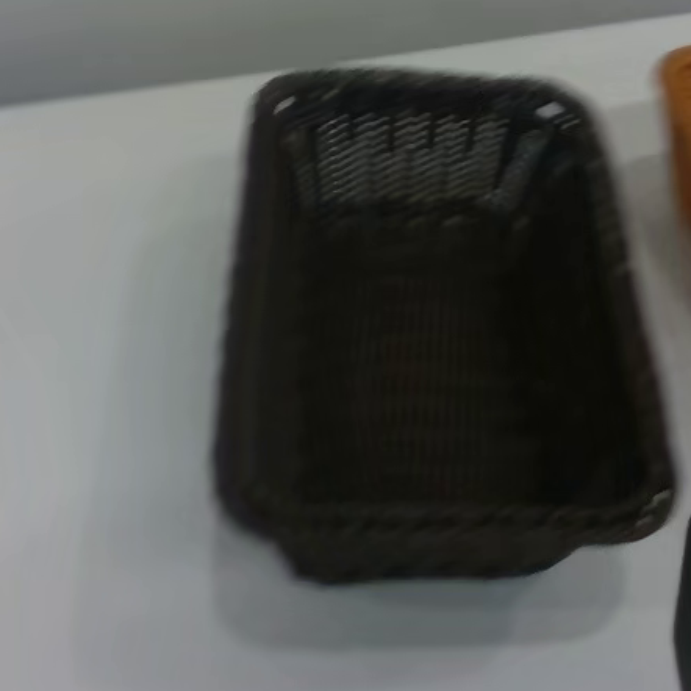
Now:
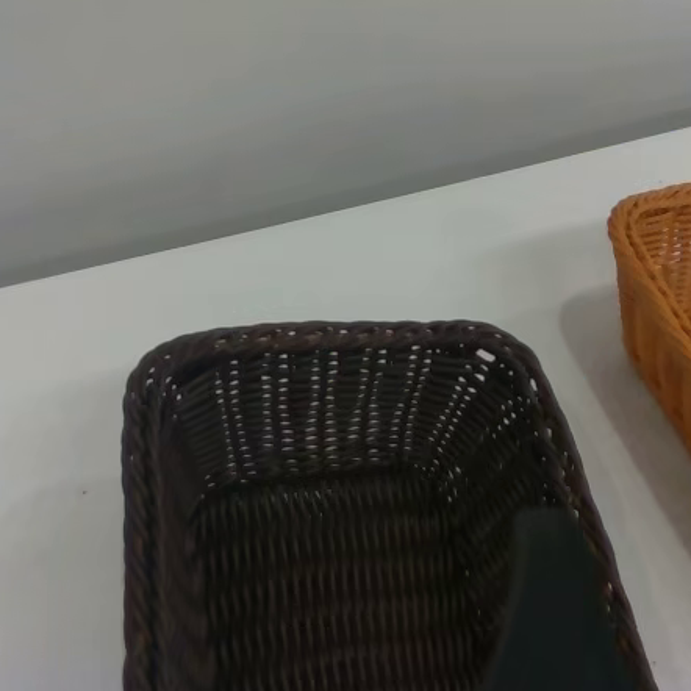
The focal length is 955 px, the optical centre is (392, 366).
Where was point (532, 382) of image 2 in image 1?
[580, 131]
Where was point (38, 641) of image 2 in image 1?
[167, 321]
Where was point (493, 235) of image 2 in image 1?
[580, 72]
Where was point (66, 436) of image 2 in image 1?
[200, 191]
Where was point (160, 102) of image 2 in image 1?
out of view
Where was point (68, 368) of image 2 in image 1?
[206, 145]
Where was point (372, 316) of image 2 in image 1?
hidden
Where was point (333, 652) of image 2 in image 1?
on the gripper
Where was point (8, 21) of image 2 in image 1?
out of view
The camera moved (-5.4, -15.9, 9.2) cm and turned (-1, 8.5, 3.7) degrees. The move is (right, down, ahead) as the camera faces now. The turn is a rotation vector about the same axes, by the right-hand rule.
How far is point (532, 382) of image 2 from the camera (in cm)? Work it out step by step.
Match in image 1: (580, 131)
Lens distortion: small
Corrected for the turn = (580, 131) rotated by (1, -8.5, -3.7) degrees = (421, 110)
Disparity in y = 110 - 382 = -272 px
Pixels from centre = 110 - 366 = -256 px
Depth = (focal length · move down - pixels from centre · move ahead) / disparity = (955 · (-15.9) - (-256) · 9.2) / (-272) = (-15184.5 - (-2355.2)) / (-272) = -12829.3 / (-272) = 47.2 cm
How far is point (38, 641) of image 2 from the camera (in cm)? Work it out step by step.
Match in image 1: (167, 321)
Lens distortion: small
Corrected for the turn = (167, 321) rotated by (1, -8.5, -3.7) degrees = (8, 322)
Disparity in y = 322 - 641 = -319 px
Pixels from centre = 322 - 366 = -44 px
Depth = (focal length · move down - pixels from centre · move ahead) / disparity = (955 · (-15.9) - (-44) · 9.2) / (-319) = (-15184.5 - (-404.8)) / (-319) = -14779.7 / (-319) = 46.3 cm
